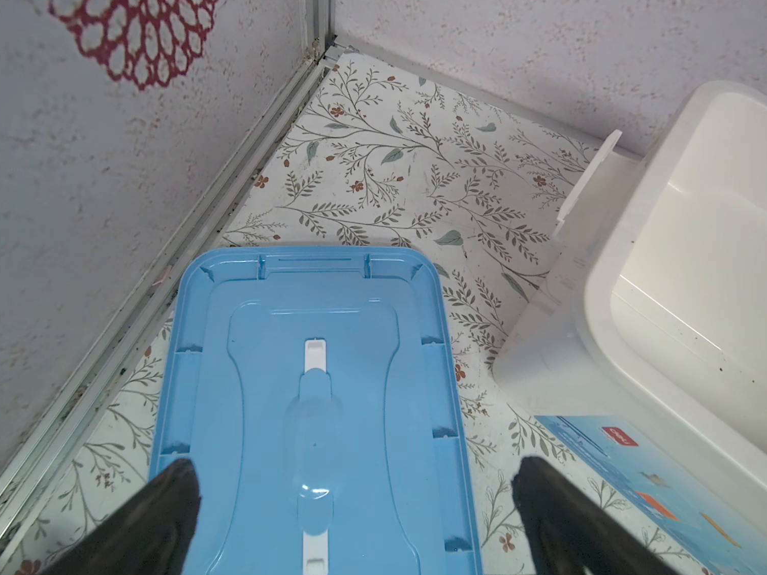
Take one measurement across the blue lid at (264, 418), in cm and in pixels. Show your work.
True size ~ 24.9 cm
Edge pixels: (158, 418), (459, 418)
Size in pixels = 459 - 158 = 301 px
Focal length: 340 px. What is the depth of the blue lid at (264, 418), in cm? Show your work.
Distance from the camera = focal length * true size / size in pixels = 340 * 24.9 / 301 = 28.1 cm
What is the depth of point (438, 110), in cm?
44.0
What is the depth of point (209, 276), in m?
0.327
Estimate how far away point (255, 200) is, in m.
0.368
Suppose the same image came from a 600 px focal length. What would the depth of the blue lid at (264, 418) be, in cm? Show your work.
Distance from the camera = focal length * true size / size in pixels = 600 * 24.9 / 301 = 49.6 cm
